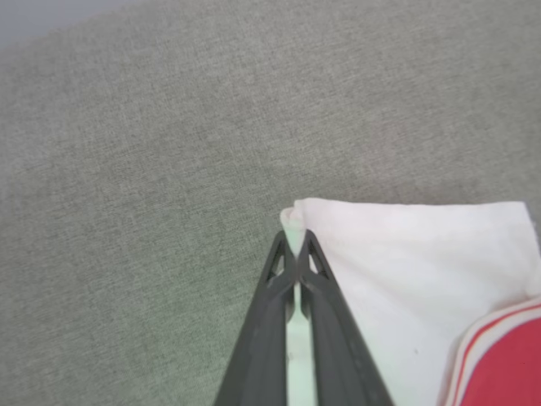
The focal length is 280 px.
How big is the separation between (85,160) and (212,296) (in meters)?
0.099

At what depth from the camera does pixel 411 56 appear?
149 millimetres

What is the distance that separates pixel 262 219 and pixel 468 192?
11.3cm

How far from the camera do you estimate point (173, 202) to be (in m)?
0.150

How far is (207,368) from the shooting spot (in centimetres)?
14.6

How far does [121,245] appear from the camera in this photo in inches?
5.95

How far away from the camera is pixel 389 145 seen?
145 mm

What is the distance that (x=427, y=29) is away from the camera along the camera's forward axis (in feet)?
0.492

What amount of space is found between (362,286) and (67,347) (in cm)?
15.6

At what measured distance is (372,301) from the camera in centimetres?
14.1

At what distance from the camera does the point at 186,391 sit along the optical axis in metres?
0.147

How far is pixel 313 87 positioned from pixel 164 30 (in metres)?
0.092

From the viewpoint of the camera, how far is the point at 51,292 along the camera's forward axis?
0.153m

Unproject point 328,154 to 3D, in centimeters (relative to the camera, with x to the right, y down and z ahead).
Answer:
(3.1, -2.7, 14.6)

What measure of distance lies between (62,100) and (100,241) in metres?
0.082

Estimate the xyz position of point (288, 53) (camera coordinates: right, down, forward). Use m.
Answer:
(0.010, -0.085, 0.153)

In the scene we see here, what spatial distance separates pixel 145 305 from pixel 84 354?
0.041 m

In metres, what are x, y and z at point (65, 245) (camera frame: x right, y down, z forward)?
(-0.107, 0.022, 0.154)
